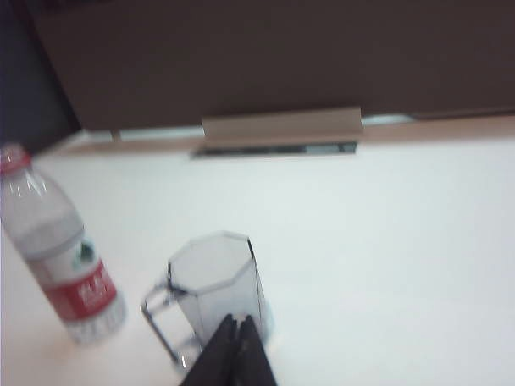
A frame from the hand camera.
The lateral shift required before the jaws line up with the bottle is 211 mm to the left.
